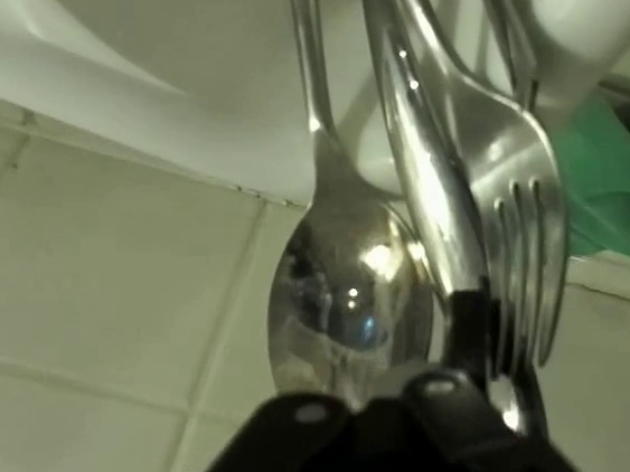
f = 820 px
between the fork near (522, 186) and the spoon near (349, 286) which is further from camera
the spoon

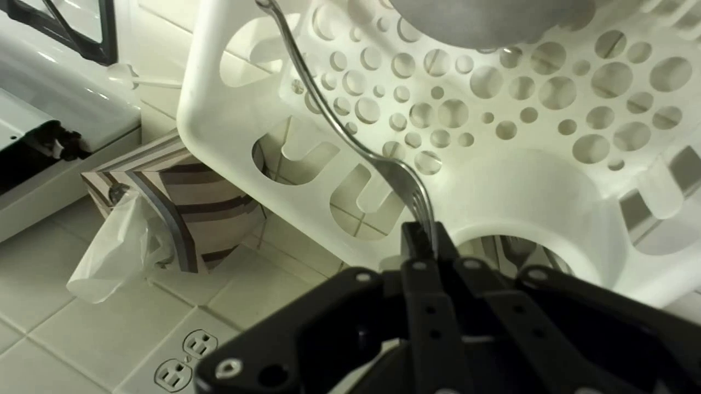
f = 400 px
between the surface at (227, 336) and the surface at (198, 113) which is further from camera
the surface at (227, 336)

